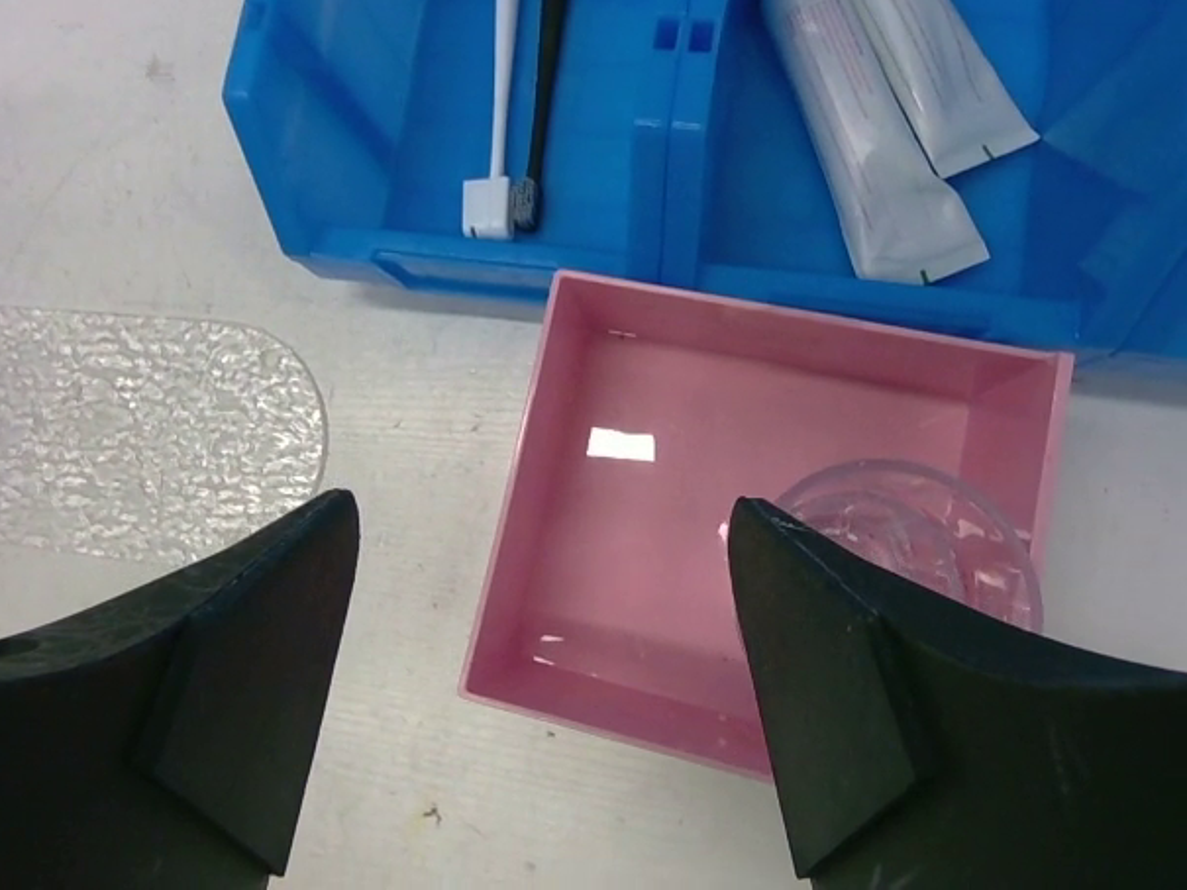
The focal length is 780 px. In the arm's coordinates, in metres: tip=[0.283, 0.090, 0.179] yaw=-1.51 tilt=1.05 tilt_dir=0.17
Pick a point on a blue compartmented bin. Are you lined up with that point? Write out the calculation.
Blue compartmented bin: at (683, 173)
Where the gripper would land if lowered vertically: (623, 534)
Gap right in the image ≈ 0.029 m
Gap up in the image ≈ 0.107 m
Image right, in the arm's axes = (cos(yaw), sin(yaw)) = (cos(-1.51), sin(-1.51)) = (0.061, -0.998)
Image up, in the arm's axes = (-sin(yaw), cos(yaw)) = (0.998, 0.061)
Move = gap right × image right + gap up × image up = 0.029 × (0.061, -0.998) + 0.107 × (0.998, 0.061) = (0.109, -0.022) m
New position = tip + move = (0.283, 0.090) + (0.109, -0.022) = (0.392, 0.068) m
Length of the move = √(0.109² + (-0.022)²) = 0.111 m
Lined up (within 0.02 m)? 0.111 ≥ 0.02, so no
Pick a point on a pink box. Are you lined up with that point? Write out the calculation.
Pink box: at (679, 404)
Where the gripper would land if lowered vertically: (623, 534)
Gap right in the image ≈ 0.024 m
Gap up in the image ≈ 0.054 m
Image right, in the arm's axes = (cos(yaw), sin(yaw)) = (cos(-1.51), sin(-1.51)) = (0.061, -0.998)
Image up, in the arm's axes = (-sin(yaw), cos(yaw)) = (0.998, 0.061)
Move = gap right × image right + gap up × image up = 0.024 × (0.061, -0.998) + 0.054 × (0.998, 0.061) = (0.055, -0.021) m
New position = tip + move = (0.283, 0.090) + (0.055, -0.021) = (0.338, 0.069) m
Length of the move = √(0.055² + (-0.021)²) = 0.059 m
Lined up (within 0.02 m)? 0.059 ≥ 0.02, so no
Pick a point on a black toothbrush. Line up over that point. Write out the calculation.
Black toothbrush: at (530, 202)
Where the gripper would land if lowered vertically: (623, 534)
Gap right in the image ≈ -0.037 m
Gap up in the image ≈ 0.140 m
Image right, in the arm's axes = (cos(yaw), sin(yaw)) = (cos(-1.51), sin(-1.51)) = (0.061, -0.998)
Image up, in the arm's axes = (-sin(yaw), cos(yaw)) = (0.998, 0.061)
Move = gap right × image right + gap up × image up = -0.037 × (0.061, -0.998) + 0.140 × (0.998, 0.061) = (0.137, 0.045) m
New position = tip + move = (0.283, 0.090) + (0.137, 0.045) = (0.420, 0.135) m
Length of the move = √(0.137² + 0.045²) = 0.144 m
Lined up already (within 0.02 m)? 0.144 ≥ 0.02, so no
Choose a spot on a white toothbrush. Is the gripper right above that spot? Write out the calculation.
White toothbrush: at (487, 195)
Where the gripper would land if lowered vertically: (623, 534)
Gap right in the image ≈ -0.055 m
Gap up in the image ≈ 0.145 m
Image right, in the arm's axes = (cos(yaw), sin(yaw)) = (cos(-1.51), sin(-1.51)) = (0.061, -0.998)
Image up, in the arm's axes = (-sin(yaw), cos(yaw)) = (0.998, 0.061)
Move = gap right × image right + gap up × image up = -0.055 × (0.061, -0.998) + 0.145 × (0.998, 0.061) = (0.141, 0.064) m
New position = tip + move = (0.283, 0.090) + (0.141, 0.064) = (0.424, 0.154) m
Length of the move = √(0.141² + 0.064²) = 0.155 m
Lined up (within 0.02 m)? 0.155 ≥ 0.02, so no
